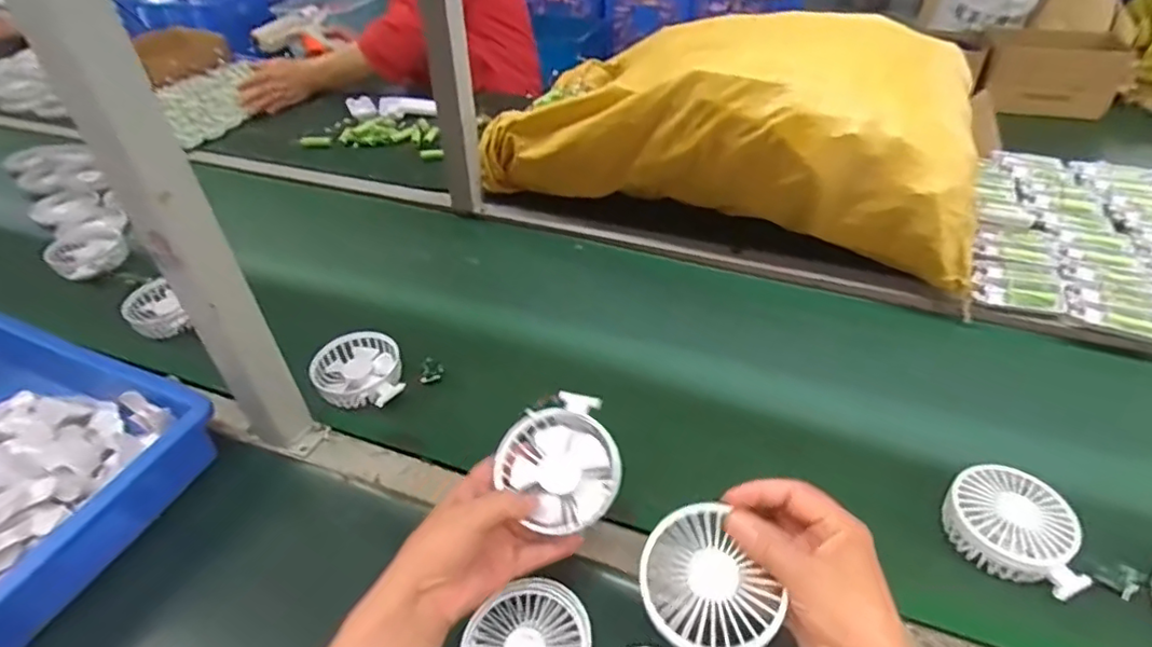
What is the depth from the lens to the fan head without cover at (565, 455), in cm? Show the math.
Edges: (560, 391), (559, 536)
Actual size parallel to the image plane ~ 10.9 cm
Size in pixels = sqrt((560 - 559)**2 + (536 - 391)**2) = 145 px
Focal length ~ 640 px
Depth = focal length * actual size / size in pixels = 640 * 10.9 / 145 = 48.1 cm
